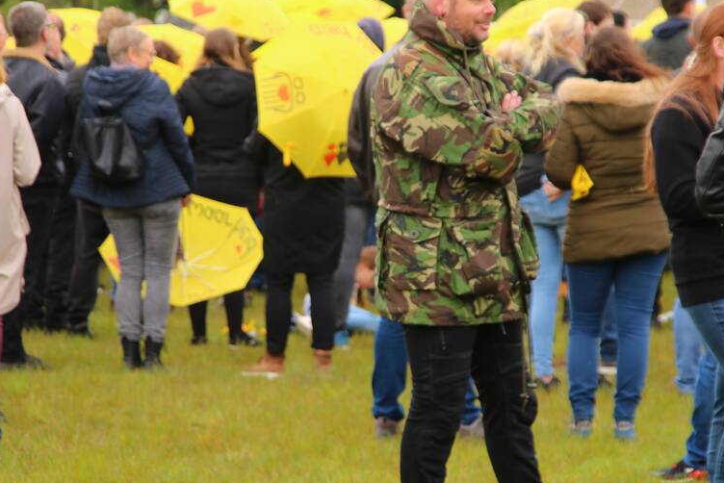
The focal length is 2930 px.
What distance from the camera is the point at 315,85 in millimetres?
16935

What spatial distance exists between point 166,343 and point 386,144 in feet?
39.7

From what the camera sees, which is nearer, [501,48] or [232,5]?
[501,48]

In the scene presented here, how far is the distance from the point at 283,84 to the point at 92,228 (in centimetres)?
484

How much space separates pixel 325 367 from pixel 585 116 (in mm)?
5059

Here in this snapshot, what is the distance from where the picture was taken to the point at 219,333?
912 inches

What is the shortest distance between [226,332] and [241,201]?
4.43 feet

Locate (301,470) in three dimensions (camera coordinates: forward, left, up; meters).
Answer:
(14.30, 0.29, -1.12)

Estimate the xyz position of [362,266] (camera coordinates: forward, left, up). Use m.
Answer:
(23.32, 0.00, -0.20)

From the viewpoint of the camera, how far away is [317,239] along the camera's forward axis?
61.7 feet

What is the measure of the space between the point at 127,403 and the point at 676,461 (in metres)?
4.12

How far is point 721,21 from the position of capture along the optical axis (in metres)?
11.2

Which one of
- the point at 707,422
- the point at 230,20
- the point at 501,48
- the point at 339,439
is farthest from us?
the point at 230,20

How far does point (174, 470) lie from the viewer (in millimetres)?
14203

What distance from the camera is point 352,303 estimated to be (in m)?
23.4

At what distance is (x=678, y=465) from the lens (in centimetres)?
1388

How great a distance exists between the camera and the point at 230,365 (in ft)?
66.7

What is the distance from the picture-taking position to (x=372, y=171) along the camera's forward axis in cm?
1440

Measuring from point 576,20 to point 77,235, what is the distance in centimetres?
571

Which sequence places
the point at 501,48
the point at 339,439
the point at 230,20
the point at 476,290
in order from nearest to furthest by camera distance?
the point at 476,290
the point at 339,439
the point at 501,48
the point at 230,20

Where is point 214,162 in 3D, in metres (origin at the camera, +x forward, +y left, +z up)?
(21.98, 1.11, 0.59)

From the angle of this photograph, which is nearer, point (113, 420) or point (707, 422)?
point (707, 422)

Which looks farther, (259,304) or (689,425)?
(259,304)
